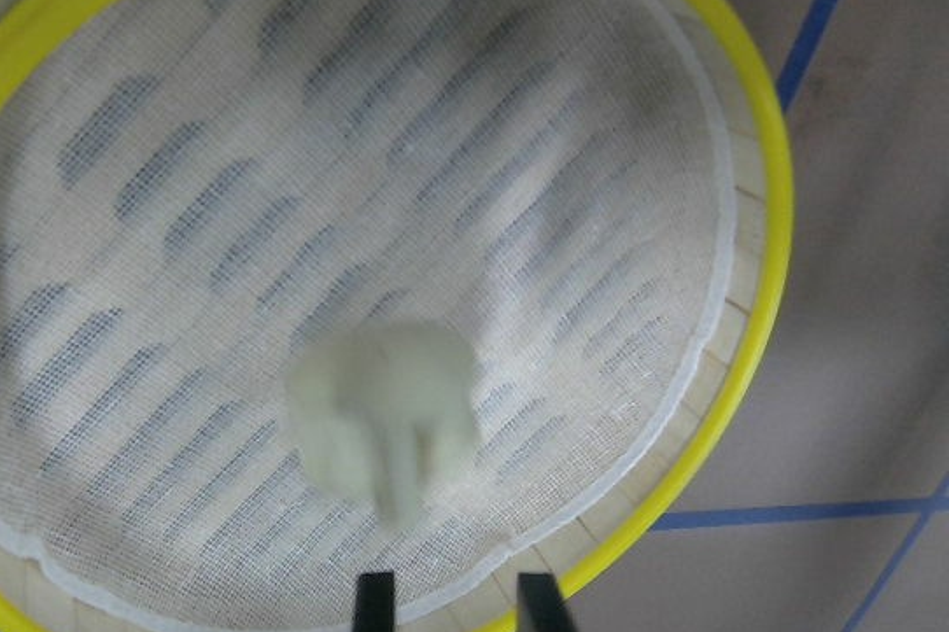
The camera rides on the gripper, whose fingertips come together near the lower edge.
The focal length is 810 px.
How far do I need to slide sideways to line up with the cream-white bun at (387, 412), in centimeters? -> About 1.4 cm to the left, I think.
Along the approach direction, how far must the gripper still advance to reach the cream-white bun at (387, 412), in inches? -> It's 2.5 in.
